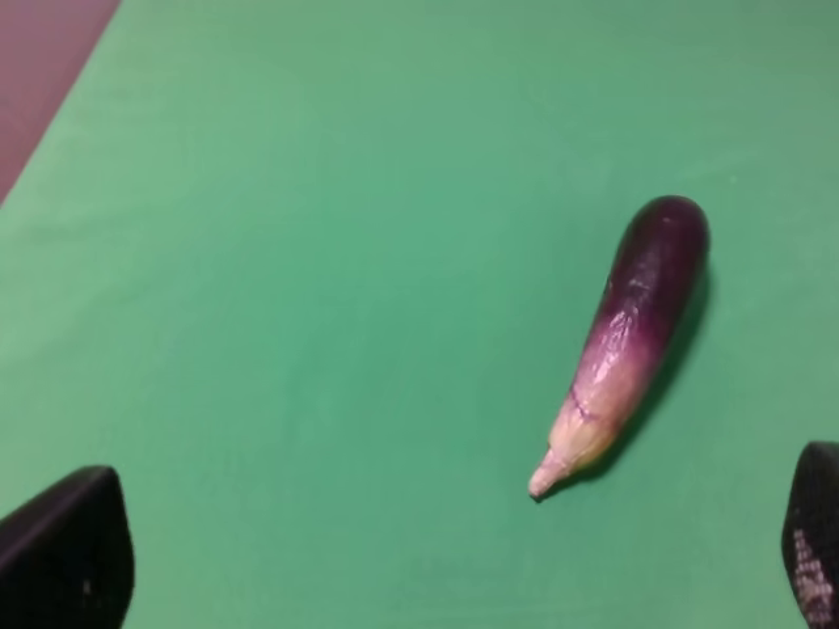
Question: Looking at this frame, should the TCP go left to align with the purple eggplant seen at (665,243)? (yes/no)
Answer: no

Question: Please estimate how far the purple eggplant seen at (665,243) lies ahead of the gripper tips along its pointing axis. Report lengths in centimeters. Leave out the unit.
Answer: 25.6

